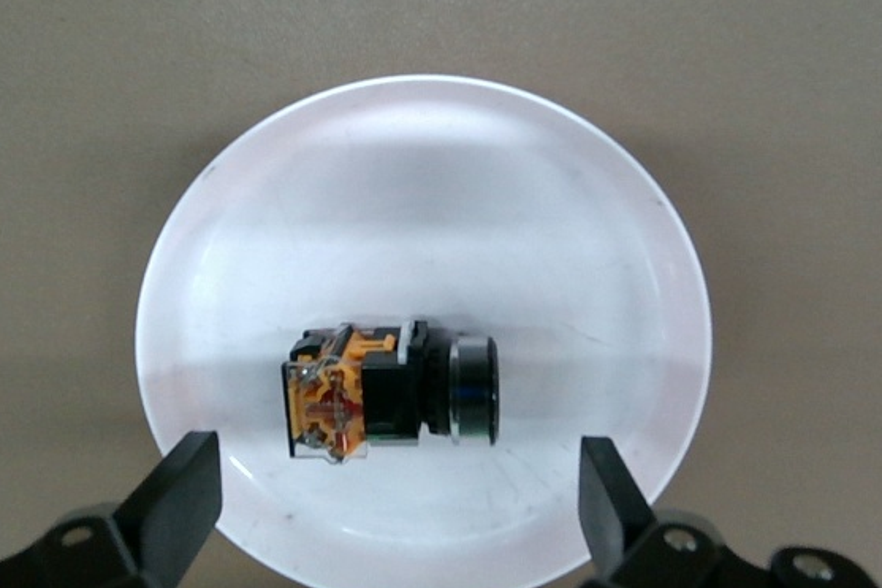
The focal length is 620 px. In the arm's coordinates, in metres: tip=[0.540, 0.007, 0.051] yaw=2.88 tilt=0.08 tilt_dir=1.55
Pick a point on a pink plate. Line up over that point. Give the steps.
Pink plate: at (410, 162)
Where the gripper would land: (408, 406)
Gap right in the image ≈ 0.002 m
Gap up in the image ≈ 0.073 m
Image right, in the arm's axes = (cos(yaw), sin(yaw)) = (cos(2.88), sin(2.88)) = (-0.966, 0.259)
Image up, in the arm's axes = (-sin(yaw), cos(yaw)) = (-0.259, -0.966)
Move = gap right × image right + gap up × image up = 0.002 × (-0.966, 0.259) + 0.073 × (-0.259, -0.966) = (-0.021, -0.070) m
Target = tip + move = (0.540, 0.007) + (-0.021, -0.070) = (0.519, -0.063) m
Distance to move = √((-0.021)² + (-0.070)²) = 0.073 m
Already lined up (within 0.02 m)? 0.073 ≥ 0.02, so no
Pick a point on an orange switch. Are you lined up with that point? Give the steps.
Orange switch: at (387, 389)
Where the gripper would land: (408, 406)
Gap right in the image ≈ -0.006 m
Gap up in the image ≈ 0.006 m
Image right, in the arm's axes = (cos(yaw), sin(yaw)) = (cos(2.88), sin(2.88)) = (-0.966, 0.259)
Image up, in the arm's axes = (-sin(yaw), cos(yaw)) = (-0.259, -0.966)
Move = gap right × image right + gap up × image up = -0.006 × (-0.966, 0.259) + 0.006 × (-0.259, -0.966) = (0.004, -0.007) m
Target = tip + move = (0.540, 0.007) + (0.004, -0.007) = (0.544, 0.000) m
Distance to move = √(0.004² + (-0.007)²) = 0.008 m
Lined up (within 0.02 m)? 0.008 < 0.02, so yes
